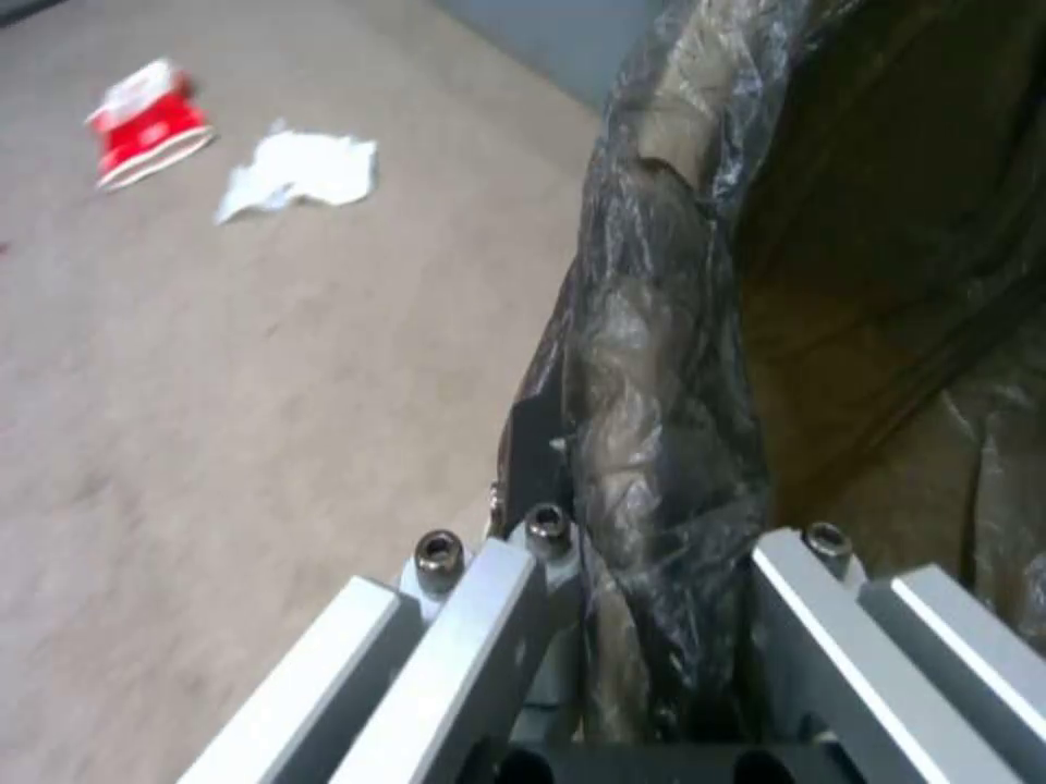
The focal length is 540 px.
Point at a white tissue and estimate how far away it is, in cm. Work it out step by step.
Position in the image: (317, 167)
Endpoints: (230, 175), (376, 153)
Size in pixels = sqrt((376 - 230)^2 + (175 - 153)^2) = 148 px
Real size: about 21.4 cm
Distance = focal length * real size / size in pixels = 540 * 21.4 / 148 = 78.1 cm
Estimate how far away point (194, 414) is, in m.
0.551
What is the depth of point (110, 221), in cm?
73.1
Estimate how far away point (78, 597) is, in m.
0.461
